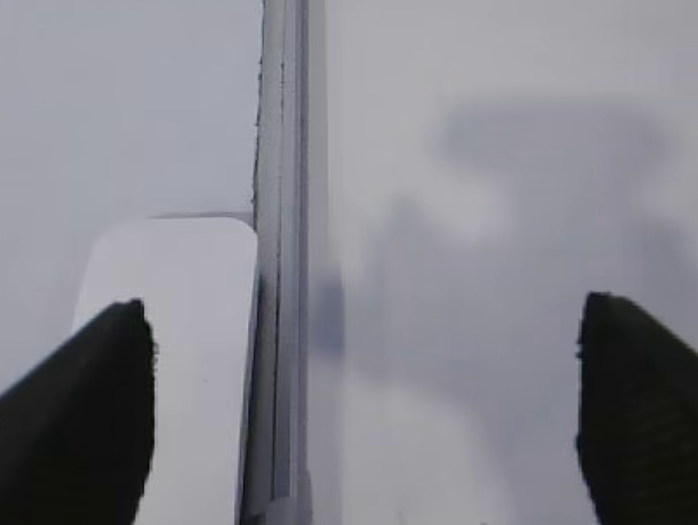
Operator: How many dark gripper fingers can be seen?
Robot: Two
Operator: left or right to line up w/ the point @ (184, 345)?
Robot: left
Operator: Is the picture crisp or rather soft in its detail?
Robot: Rather soft and slightly blurry
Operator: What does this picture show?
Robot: Two dark gripper fingers reach in over pale surfaces divided by a grey vertical strip, with a white round-cornered object on the left and a soft shadow on the right.
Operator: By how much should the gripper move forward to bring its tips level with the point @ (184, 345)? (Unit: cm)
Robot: 13.7 cm
